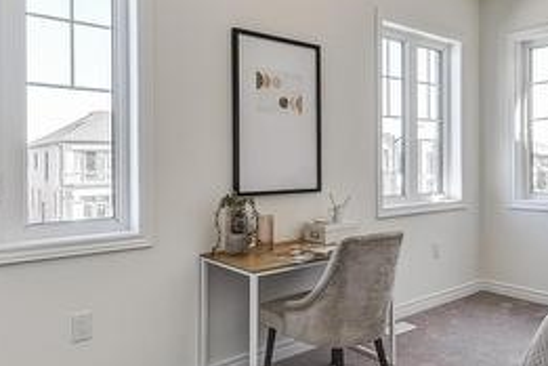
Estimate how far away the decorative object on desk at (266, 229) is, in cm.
283.8
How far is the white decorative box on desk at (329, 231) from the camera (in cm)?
311.1
